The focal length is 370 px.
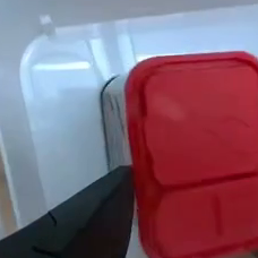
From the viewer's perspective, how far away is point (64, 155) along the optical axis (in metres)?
0.189

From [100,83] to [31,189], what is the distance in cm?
6.1

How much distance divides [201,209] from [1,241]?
60 mm

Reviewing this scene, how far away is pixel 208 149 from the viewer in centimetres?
10.7

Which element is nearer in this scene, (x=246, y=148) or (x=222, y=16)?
(x=246, y=148)

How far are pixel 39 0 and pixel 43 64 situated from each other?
0.138 feet

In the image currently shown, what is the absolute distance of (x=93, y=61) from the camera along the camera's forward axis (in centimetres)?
18.8

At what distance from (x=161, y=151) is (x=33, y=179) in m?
0.100

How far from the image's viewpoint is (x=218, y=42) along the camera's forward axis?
0.193 meters

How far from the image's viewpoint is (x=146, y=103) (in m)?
0.103

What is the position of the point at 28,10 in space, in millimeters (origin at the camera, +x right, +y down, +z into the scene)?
(-40, -49, 156)

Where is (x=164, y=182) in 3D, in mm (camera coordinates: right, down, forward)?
(11, 15, 105)

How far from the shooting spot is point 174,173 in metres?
0.106

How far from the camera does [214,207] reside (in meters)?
0.108

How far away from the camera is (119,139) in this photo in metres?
0.177

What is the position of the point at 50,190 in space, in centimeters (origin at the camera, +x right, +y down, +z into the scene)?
(-3.7, 3.0, 18.9)

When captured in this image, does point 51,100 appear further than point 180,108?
Yes

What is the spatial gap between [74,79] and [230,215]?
11.0cm

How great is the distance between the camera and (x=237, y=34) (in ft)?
0.632
